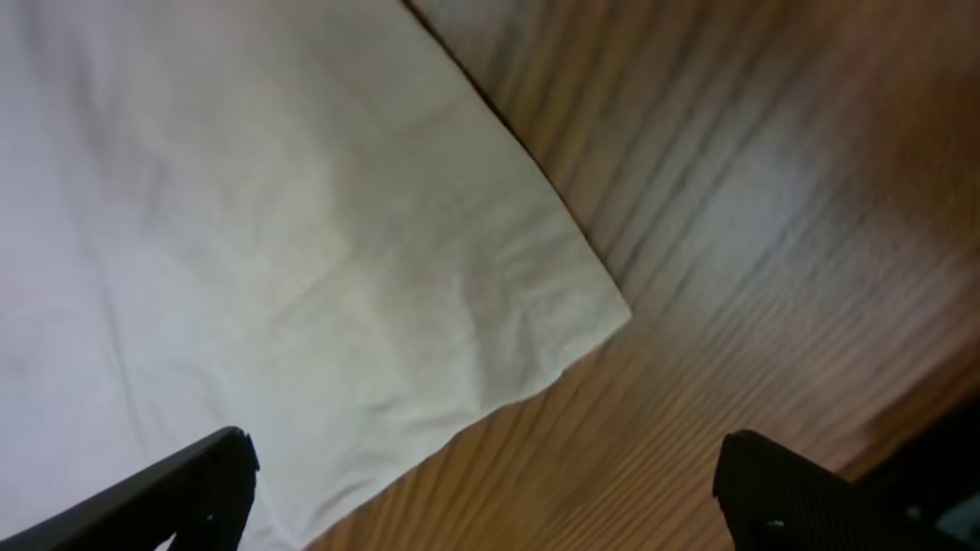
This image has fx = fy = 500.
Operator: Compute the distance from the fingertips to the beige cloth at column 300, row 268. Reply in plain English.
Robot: The beige cloth is 106 mm away.
